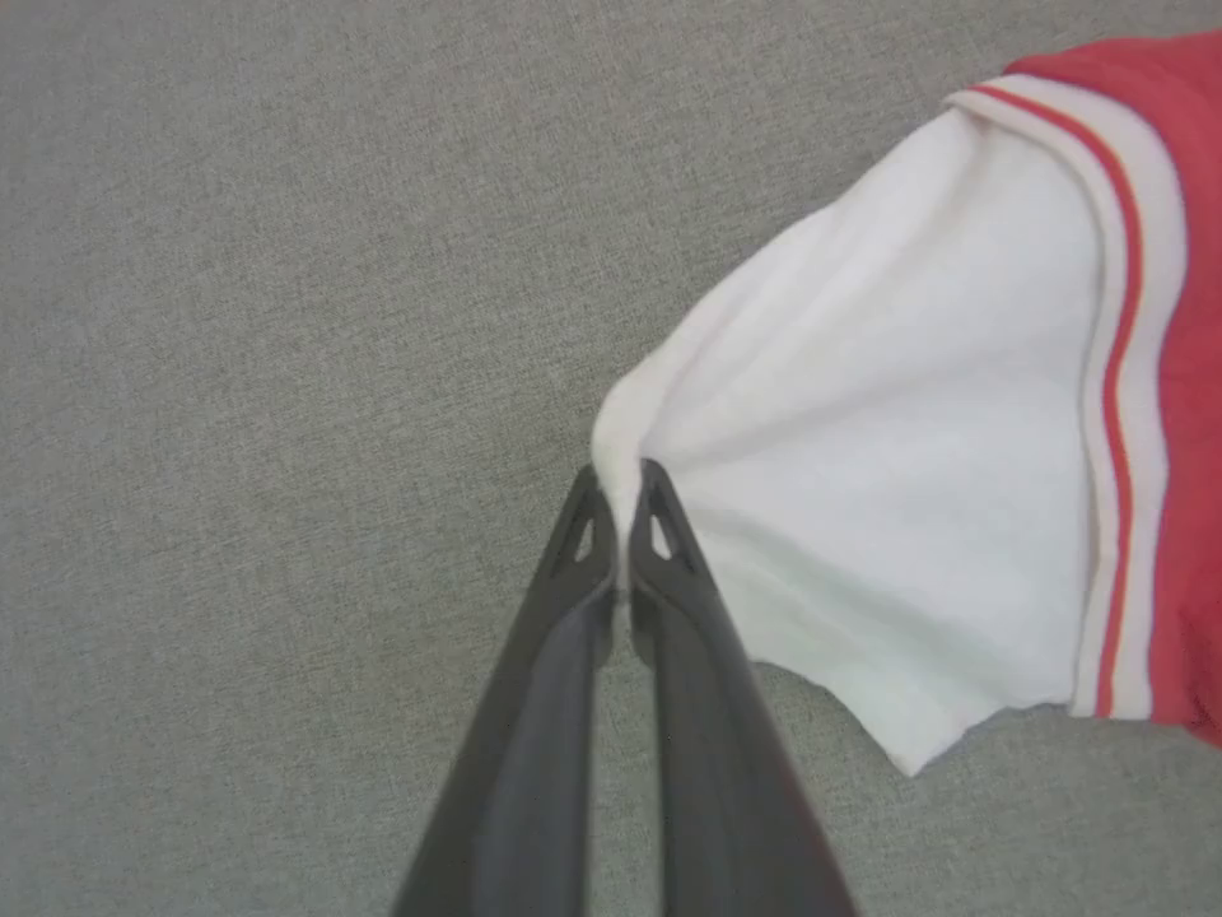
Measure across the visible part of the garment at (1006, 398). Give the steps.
True span ~ 15.0 cm
Opposite edges: (1004, 78), (1008, 705)
Apparent span = sqrt((1008 - 1004)**2 + (705 - 78)**2) = 627 px
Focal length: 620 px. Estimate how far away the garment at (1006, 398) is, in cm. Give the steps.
Distance = focal length * true span / apparent span = 620 * 15.0 / 627 = 14.8 cm
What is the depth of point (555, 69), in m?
0.19
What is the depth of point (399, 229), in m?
0.19
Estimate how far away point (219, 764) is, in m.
0.19
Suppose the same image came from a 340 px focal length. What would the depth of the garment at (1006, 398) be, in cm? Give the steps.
Distance = focal length * true span / apparent span = 340 * 15.0 / 627 = 8.1 cm
